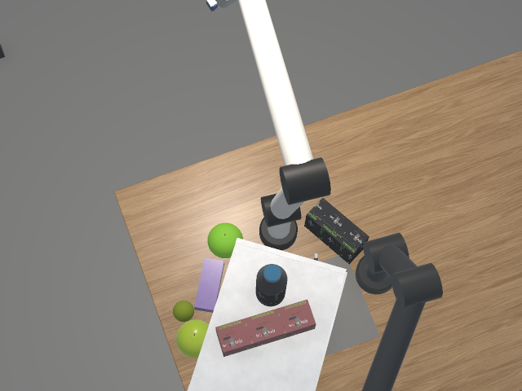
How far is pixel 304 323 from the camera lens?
159.5cm

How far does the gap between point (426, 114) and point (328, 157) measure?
27.5cm

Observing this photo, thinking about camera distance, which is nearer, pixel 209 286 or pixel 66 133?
pixel 209 286

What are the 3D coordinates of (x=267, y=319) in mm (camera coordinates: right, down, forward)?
(13, 226, 1597)

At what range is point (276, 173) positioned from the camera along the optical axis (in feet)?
6.910

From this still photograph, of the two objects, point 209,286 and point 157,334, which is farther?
point 157,334

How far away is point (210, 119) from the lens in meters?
2.996

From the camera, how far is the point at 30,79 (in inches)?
119.71

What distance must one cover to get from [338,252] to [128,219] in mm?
495

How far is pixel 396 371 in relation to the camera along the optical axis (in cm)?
172.5

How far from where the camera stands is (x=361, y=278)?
77.74 inches

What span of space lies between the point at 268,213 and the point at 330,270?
0.809 feet

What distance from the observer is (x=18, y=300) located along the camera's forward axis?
9.014ft

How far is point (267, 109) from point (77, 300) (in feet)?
2.963

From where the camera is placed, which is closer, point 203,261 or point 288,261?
point 288,261

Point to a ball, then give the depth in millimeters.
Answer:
(183,310), 1928 millimeters

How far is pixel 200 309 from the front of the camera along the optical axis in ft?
6.467

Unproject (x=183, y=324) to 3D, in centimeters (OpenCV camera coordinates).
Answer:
(-16.7, 28.0, 190.5)

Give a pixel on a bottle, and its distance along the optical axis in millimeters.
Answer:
[271,284], 1548 millimeters
